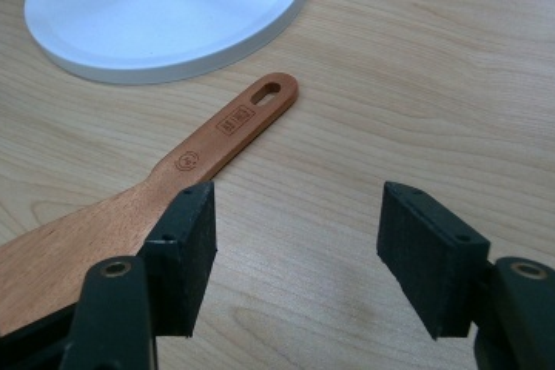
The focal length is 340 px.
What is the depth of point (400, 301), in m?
0.133
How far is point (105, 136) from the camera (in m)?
0.187
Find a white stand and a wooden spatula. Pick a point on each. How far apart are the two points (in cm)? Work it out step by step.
White stand: pixel (121, 42), depth ≈ 21.2 cm
Wooden spatula: pixel (14, 285), depth ≈ 14.0 cm
Gap in the image plane ≈ 13.4 cm
Depth gap = 21.2 − 14.0 = 7.2 cm
Straight-line distance = √(gap in the image plane² + depth gap²) = √(13.4² + 7.2²) = 15.2 cm
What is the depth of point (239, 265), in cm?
14.4
